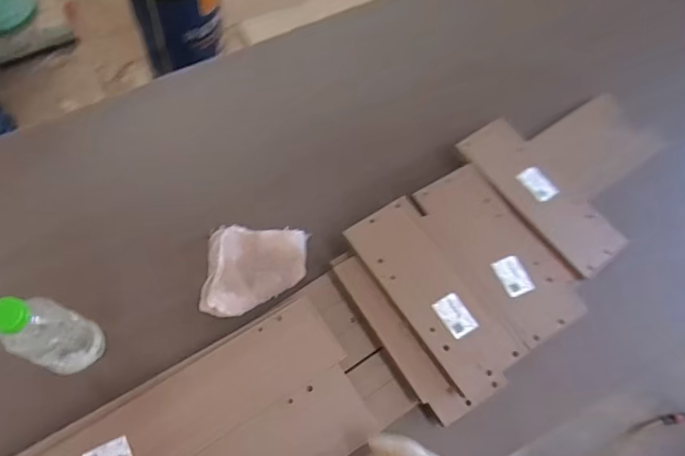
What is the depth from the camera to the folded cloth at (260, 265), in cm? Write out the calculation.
Edges: (207, 271), (307, 271)
Real span across the view ≈ 15.9 cm
Apparent span = 307 − 207 = 100 px
Focal length ≈ 480 px
Distance from the camera = focal length × real span / apparent span = 480 × 15.9 / 100 = 76.3 cm
